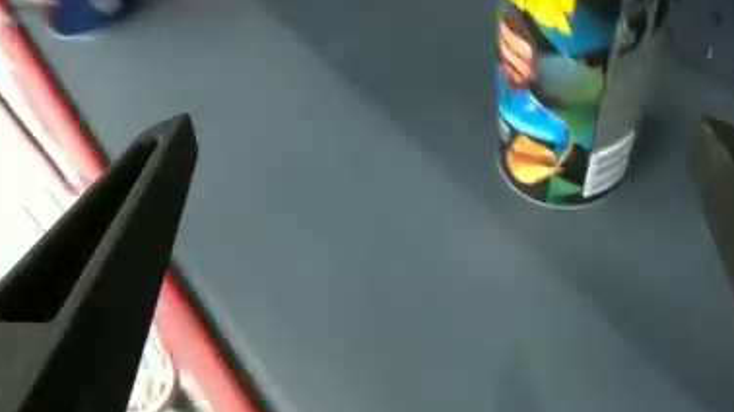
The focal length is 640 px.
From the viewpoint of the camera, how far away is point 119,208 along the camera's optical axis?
0.10 metres

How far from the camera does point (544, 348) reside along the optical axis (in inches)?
10.44

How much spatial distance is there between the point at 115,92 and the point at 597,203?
0.935 ft

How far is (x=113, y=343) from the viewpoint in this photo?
3.57 inches

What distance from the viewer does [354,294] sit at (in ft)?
0.95

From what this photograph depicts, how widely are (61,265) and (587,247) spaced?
0.24 meters

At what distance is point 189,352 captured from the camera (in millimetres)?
286

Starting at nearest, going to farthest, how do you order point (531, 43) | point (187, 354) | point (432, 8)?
1. point (531, 43)
2. point (187, 354)
3. point (432, 8)

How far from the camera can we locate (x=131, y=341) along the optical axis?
96mm

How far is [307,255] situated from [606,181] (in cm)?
14.1

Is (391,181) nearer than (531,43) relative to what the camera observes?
No

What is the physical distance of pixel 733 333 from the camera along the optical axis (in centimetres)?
25.9

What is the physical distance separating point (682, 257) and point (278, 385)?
18.2 centimetres

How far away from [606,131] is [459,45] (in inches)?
5.71

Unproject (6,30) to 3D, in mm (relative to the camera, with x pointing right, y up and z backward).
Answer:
(-259, 127, -462)

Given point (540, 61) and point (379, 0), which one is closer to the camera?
point (540, 61)

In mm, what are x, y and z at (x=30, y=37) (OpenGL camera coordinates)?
(-235, 118, -448)

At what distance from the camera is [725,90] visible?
327 millimetres

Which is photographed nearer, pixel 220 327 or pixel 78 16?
pixel 220 327

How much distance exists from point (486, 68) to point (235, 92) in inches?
5.75

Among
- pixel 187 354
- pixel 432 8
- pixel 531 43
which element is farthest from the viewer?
pixel 432 8

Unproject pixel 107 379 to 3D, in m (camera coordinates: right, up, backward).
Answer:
(-0.034, -0.023, -0.089)

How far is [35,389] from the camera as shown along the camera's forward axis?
0.07 meters
